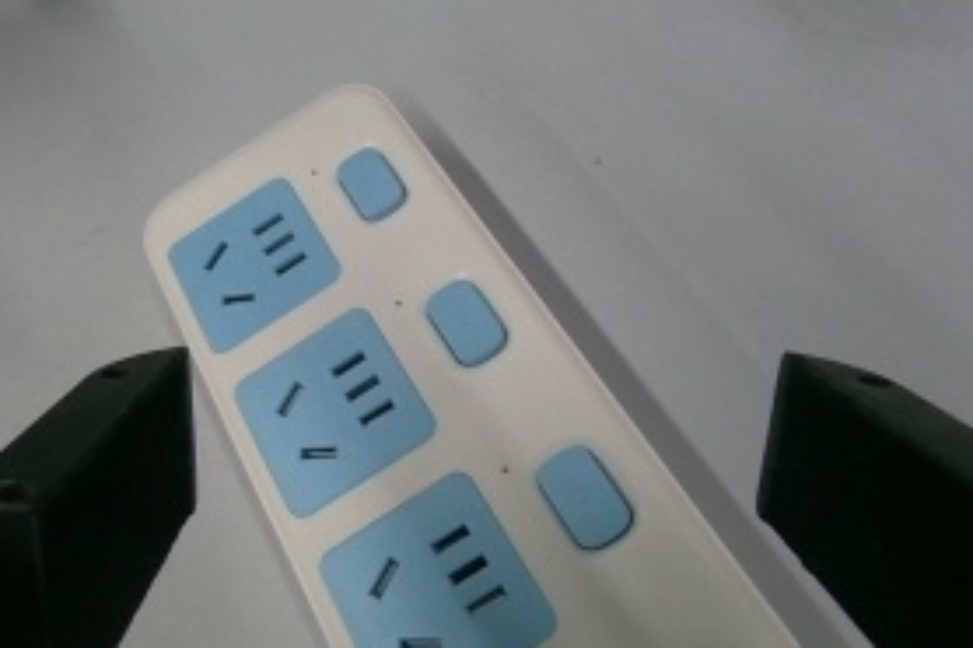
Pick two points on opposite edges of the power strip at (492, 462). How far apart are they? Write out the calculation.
True size ≈ 7.0 cm
Edges: (309, 599), (601, 382)
Apparent size = sqrt((601 - 309)^2 + (599 - 382)^2) = 364 px
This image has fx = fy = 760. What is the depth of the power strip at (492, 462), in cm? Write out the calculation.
Distance from the camera = focal length * true size / apparent size = 760 * 7.0 / 364 = 14.6 cm
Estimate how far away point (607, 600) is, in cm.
13.2
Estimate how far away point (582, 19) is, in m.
0.21
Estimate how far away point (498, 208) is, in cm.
19.9
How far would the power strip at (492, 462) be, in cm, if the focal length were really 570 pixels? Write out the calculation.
Distance from the camera = focal length * true size / apparent size = 570 * 7.0 / 364 = 11.0 cm
